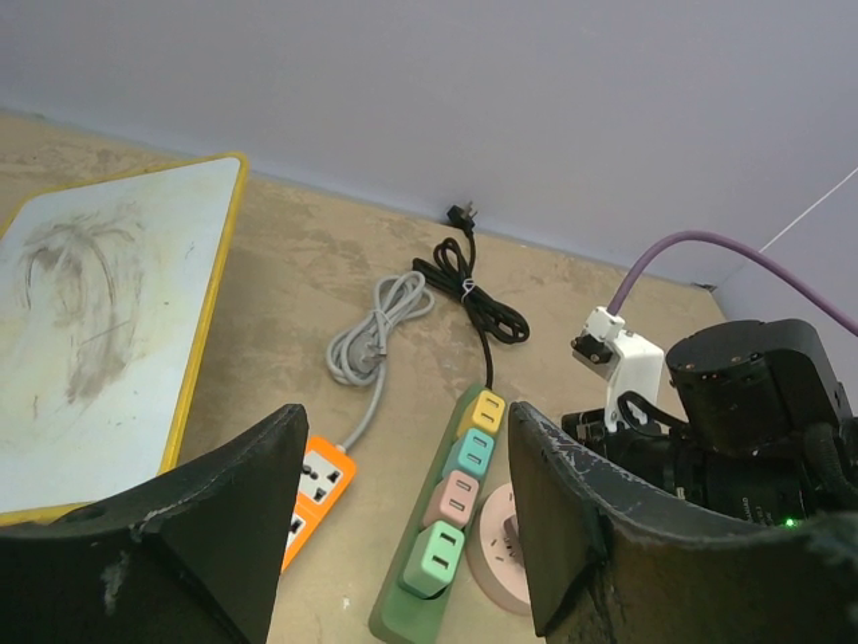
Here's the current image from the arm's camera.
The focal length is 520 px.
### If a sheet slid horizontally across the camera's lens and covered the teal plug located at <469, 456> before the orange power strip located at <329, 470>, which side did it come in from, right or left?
right

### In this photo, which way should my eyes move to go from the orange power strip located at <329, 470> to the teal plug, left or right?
right

